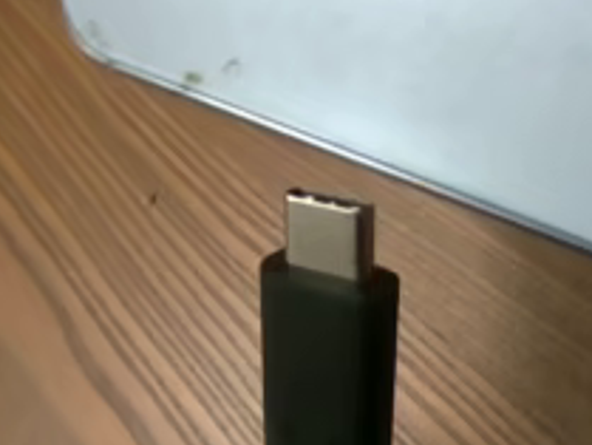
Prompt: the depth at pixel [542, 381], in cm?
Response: 27.2 cm.

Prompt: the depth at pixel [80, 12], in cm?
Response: 8.8 cm.

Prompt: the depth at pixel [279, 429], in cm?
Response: 9.1 cm.

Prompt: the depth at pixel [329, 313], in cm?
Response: 8.5 cm.

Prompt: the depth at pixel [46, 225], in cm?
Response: 44.1 cm.

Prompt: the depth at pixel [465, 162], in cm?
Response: 6.6 cm.

